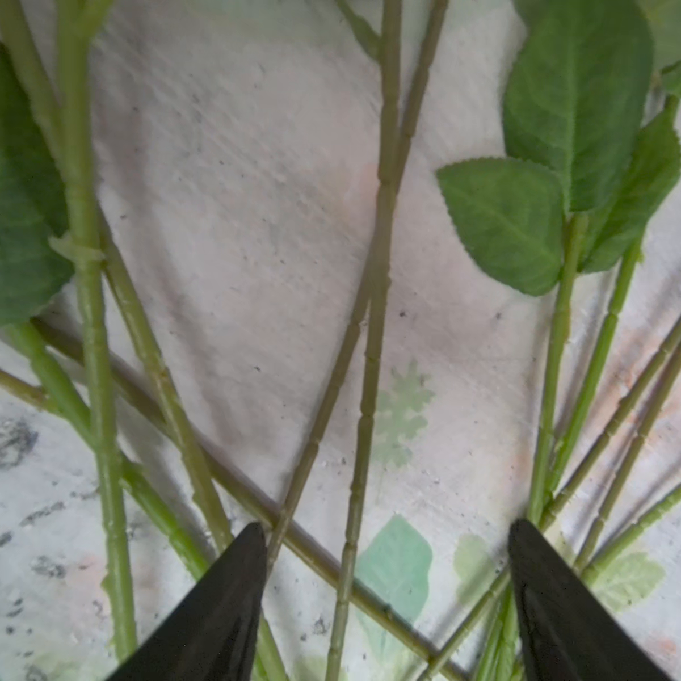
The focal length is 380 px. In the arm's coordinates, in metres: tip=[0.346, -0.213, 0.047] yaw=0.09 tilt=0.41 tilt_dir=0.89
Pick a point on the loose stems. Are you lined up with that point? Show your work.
Loose stems: pixel (377, 282)
Going straight down, the gripper lands at: (362, 470)
Gap right in the picture ≈ 0.005 m
Gap up in the picture ≈ 0.059 m
Picture right, in the arm's axes = (cos(yaw), sin(yaw)) = (cos(0.09), sin(0.09)) = (0.996, 0.090)
Picture up, in the arm's axes = (-sin(yaw), cos(yaw)) = (-0.090, 0.996)
Move = gap right × picture right + gap up × picture up = 0.005 × (0.996, 0.090) + 0.059 × (-0.090, 0.996) = (0.000, 0.059) m
New position = tip + move = (0.346, -0.213) + (0.000, 0.059) = (0.346, -0.154) m
Length of the move = √(0.000² + 0.059²) = 0.059 m
Lined up (within 0.02 m)? 0.059 ≥ 0.02, so no
